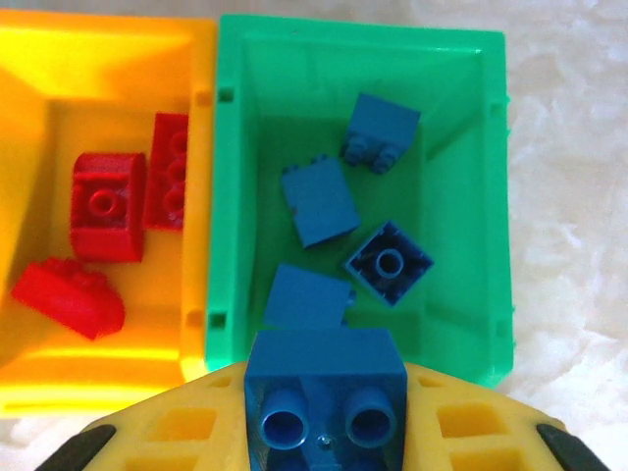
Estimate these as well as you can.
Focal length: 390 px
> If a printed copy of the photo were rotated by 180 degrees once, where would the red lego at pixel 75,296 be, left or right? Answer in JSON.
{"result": "right"}
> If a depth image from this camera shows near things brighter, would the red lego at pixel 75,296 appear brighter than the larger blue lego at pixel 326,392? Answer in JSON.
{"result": "no"}
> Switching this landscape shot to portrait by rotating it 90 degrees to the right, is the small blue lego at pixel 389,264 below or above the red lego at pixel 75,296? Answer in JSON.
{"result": "below"}
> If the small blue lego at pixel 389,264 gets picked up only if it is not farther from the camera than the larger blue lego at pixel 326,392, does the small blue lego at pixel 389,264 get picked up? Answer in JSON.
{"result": "no"}
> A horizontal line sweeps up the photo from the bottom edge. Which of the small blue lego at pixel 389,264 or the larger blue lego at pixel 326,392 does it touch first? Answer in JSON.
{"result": "the larger blue lego"}
